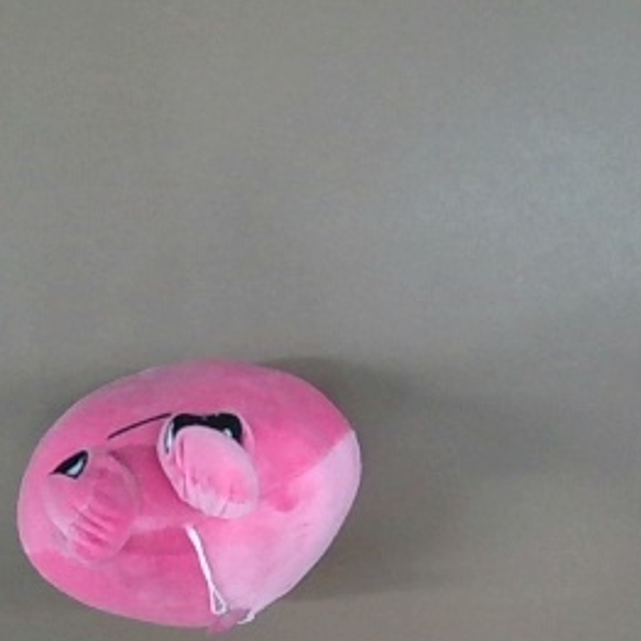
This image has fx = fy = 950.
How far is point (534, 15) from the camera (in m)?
0.558
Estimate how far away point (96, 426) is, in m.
0.455
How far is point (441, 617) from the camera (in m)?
0.621
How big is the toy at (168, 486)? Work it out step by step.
True span ~ 15.6 cm
Opposite edges: (33, 460), (340, 521)
Span in pixels = sqrt((340 - 33)**2 + (521 - 460)**2) = 313 px
